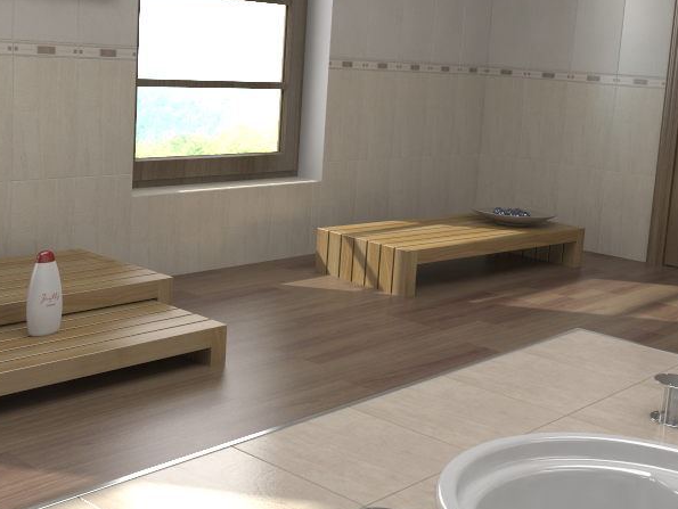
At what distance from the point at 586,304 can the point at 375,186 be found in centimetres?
156

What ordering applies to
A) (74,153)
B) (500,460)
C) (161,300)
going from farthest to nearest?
(74,153) > (161,300) > (500,460)

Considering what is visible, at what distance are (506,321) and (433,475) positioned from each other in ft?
5.65

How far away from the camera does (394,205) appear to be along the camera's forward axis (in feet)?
19.7

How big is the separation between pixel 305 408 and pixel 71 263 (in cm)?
130

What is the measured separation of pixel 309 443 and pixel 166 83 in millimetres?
2437

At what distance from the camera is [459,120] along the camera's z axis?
6.35 meters

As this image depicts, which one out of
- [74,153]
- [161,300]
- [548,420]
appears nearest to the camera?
[548,420]

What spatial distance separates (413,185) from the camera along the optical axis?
6106 millimetres

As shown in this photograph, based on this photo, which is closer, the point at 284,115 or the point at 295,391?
the point at 295,391

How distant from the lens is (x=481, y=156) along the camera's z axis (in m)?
6.58

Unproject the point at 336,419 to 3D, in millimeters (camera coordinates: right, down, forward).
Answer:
(-7, 502, 3103)

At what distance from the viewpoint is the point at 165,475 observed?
8.64 ft

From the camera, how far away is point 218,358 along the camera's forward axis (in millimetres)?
3543

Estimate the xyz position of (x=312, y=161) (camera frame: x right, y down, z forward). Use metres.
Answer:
(-0.14, -0.51, 5.51)

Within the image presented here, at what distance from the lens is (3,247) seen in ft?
13.5

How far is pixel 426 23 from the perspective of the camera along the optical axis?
5.92 metres

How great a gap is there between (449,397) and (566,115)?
127 inches

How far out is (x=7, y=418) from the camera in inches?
116

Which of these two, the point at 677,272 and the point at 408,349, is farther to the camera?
the point at 677,272

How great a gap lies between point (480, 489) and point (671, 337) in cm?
184

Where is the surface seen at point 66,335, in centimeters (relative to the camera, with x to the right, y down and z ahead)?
(-89, 26, 330)

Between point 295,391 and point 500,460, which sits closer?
point 500,460
